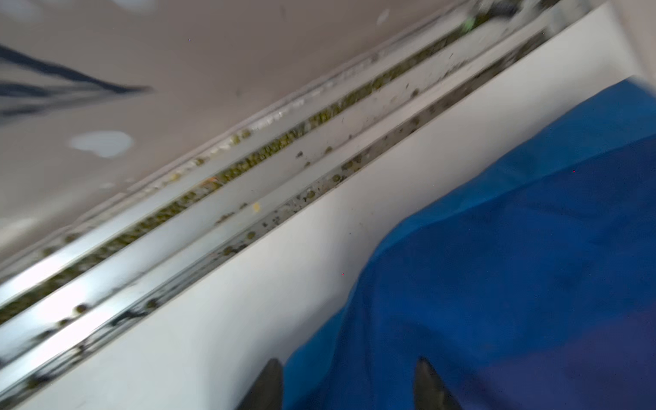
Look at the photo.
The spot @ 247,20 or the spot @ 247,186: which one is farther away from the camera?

the spot @ 247,186

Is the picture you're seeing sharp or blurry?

Blurry

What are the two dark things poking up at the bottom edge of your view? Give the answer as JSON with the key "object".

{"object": "gripper fingertips"}

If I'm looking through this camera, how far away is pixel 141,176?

approx. 183mm

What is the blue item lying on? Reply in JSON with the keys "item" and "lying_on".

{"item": "blue cloth", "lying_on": "white surface"}

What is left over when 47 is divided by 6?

5

